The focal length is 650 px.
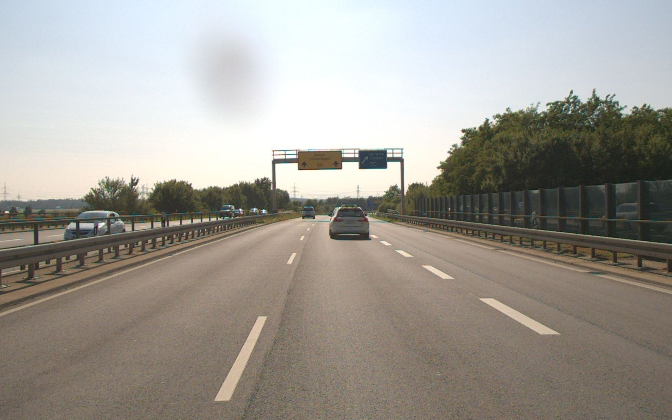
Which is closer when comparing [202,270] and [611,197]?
[202,270]

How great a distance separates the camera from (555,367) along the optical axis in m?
6.24

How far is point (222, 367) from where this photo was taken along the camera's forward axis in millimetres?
6345

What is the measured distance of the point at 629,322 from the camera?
860 centimetres

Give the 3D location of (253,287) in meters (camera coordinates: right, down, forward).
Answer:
(-1.58, 1.40, 12.33)

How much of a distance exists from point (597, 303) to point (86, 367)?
786 centimetres

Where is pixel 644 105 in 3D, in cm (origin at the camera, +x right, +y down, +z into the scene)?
(3378, -1086, 6992)

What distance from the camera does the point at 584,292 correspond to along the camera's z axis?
38.5ft

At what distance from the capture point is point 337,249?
2317cm

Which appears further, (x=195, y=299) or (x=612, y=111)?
(x=612, y=111)

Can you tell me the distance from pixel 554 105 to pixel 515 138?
15091mm

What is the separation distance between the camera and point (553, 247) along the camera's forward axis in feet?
72.0

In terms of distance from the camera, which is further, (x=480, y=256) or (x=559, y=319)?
(x=480, y=256)

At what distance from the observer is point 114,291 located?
38.1ft

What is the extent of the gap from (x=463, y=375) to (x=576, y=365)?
125cm

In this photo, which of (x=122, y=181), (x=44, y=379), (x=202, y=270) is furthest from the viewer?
(x=122, y=181)

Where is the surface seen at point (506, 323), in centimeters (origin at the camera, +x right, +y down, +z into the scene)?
(228, 144, 858)

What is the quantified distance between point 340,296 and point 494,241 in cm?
1705

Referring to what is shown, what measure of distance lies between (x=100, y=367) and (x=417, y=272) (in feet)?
32.7

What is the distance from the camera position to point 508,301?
1063 centimetres

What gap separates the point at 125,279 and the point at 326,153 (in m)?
63.3

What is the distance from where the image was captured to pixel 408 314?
9.39m

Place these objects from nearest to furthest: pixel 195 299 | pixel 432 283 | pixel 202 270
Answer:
pixel 195 299
pixel 432 283
pixel 202 270
